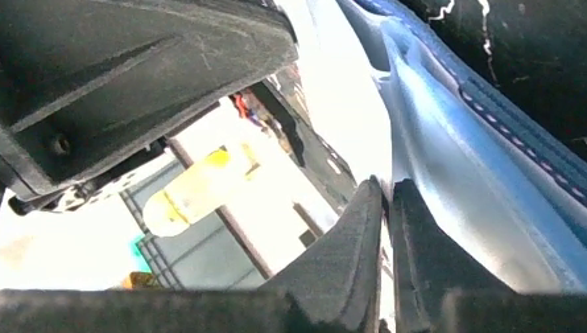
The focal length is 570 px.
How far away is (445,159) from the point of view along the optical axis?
106mm

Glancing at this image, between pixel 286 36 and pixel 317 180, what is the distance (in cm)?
25.0

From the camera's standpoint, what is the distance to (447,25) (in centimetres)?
9.7

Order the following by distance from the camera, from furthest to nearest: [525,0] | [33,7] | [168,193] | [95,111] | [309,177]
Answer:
1. [168,193]
2. [309,177]
3. [95,111]
4. [33,7]
5. [525,0]

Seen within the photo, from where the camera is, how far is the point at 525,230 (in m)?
0.091

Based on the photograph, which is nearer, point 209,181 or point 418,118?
point 418,118

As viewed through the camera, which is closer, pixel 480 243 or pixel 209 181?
pixel 480 243

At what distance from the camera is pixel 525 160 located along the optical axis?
88mm

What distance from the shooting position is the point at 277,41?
0.566 feet

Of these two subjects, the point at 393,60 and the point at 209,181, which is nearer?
the point at 393,60

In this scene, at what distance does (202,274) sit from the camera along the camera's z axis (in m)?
2.438

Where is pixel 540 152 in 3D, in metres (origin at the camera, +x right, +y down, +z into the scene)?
(0.039, -0.002, 0.087)

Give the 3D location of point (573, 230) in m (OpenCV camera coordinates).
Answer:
(0.044, 0.010, 0.085)

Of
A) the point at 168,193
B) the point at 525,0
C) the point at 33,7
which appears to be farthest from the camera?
the point at 168,193

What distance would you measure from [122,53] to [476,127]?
0.109 m

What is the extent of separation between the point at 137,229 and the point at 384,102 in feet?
8.077

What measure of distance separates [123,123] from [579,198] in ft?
0.451

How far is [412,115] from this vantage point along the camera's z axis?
11.0 centimetres

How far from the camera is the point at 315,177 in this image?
1.372 ft

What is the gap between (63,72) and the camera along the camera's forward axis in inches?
6.51

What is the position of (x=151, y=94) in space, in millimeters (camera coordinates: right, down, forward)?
(-41, -22, 177)

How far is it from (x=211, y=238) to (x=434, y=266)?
2.434 m
